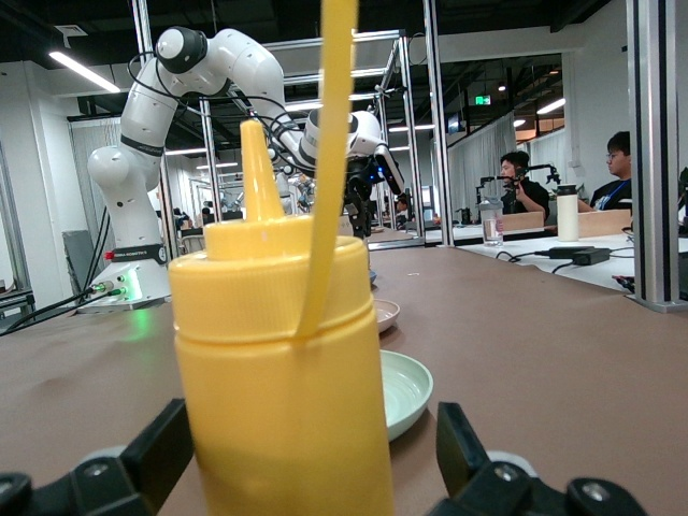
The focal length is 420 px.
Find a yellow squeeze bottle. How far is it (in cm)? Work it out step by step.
Pixel: (285, 403)
Endpoints: (177, 331), (374, 313)
Size in pixels = √((374 − 177)² + (331 − 313)²) = 198 px
Real size ≈ 5.6 cm
Distance = focal length × real size / size in pixels = 420 × 5.6 / 198 = 11.9 cm
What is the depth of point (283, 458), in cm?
11.1
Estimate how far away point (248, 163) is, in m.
0.130
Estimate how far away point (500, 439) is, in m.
0.299
